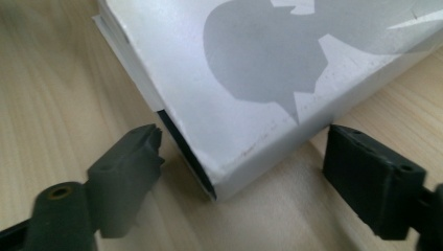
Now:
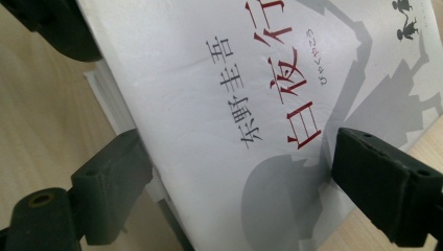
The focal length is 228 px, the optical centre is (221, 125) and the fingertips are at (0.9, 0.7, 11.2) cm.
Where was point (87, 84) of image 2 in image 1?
[95, 26]
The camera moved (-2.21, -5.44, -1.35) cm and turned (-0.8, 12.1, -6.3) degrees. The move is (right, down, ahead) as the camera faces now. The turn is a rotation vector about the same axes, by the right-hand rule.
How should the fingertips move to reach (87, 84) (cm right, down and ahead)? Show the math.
Same point in image 1: (95, 26)
Lens distortion: small
With the camera's turn undone = (95, 26) rotated by (0.8, -12.1, 6.3) degrees = (36, -12)
Parallax in y = -12 - 84 = -96 px
Pixels from centre = -12 - 125 = -137 px
Depth = (focal length · move down - pixels from centre · move ahead) / parallax = (228 · (-5.44) - (-137) · (-1.35)) / (-96) = (-1240.32 - 184.95) / (-96) = -1425.27 / (-96) = 14.8 cm
Right of the camera = (x - centre x) · depth / focal length = (87 - 221) · 14.8 / 228 = -8.7 cm
Down from the camera = (y - centre y) · depth / focal length = (84 - 125) · 14.8 / 228 = -2.7 cm
From the fingertips = (right, down, depth) - fingertips = (-8.7, -2.7, 14.8) - (0.9, 0.7, 11.2) = (-9.6, -3.4, 3.6) cm
Between the fingers? no
